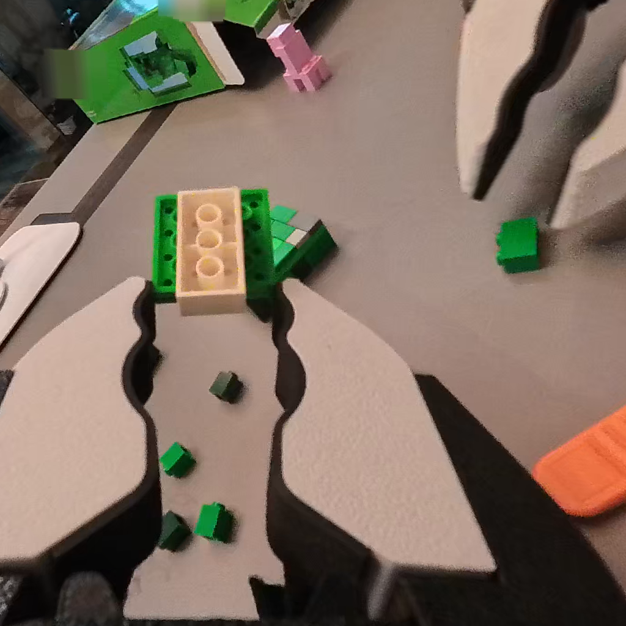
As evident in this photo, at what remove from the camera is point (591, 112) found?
0.205m

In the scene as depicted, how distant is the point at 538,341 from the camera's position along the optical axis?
0.524ft

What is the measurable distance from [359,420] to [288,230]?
146mm

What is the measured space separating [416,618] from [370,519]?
1.2 centimetres

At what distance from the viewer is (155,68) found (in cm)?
41.6

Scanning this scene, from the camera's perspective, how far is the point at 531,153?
0.676ft

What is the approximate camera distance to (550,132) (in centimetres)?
20.8

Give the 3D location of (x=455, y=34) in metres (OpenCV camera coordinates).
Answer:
(0.069, -0.145, 0.282)

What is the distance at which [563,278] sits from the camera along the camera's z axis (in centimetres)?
16.8

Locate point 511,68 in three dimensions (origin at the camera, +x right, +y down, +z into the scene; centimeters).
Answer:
(5.4, -7.0, 15.9)

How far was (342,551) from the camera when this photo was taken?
0.068 meters

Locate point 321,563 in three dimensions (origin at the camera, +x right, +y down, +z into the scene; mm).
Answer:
(0, 36, 71)

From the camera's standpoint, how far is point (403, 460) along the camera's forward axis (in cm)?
8.1

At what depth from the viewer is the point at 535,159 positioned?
0.667 feet

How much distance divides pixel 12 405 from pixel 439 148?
20.7 centimetres
